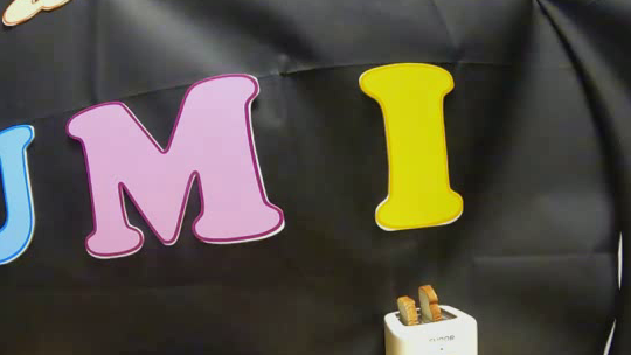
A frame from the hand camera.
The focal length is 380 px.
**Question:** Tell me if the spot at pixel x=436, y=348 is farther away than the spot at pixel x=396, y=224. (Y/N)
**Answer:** N

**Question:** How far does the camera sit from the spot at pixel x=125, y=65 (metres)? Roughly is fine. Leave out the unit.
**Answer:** 0.71

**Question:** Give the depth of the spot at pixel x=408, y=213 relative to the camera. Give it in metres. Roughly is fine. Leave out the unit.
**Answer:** 0.61

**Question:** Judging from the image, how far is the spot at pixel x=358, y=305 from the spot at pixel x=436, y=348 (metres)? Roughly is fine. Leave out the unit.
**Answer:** 0.21

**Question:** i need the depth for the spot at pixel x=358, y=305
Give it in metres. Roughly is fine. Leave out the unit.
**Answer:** 0.61

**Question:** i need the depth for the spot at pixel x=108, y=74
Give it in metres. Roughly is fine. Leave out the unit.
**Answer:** 0.70

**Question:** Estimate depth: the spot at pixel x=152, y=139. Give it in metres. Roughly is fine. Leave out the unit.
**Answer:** 0.65

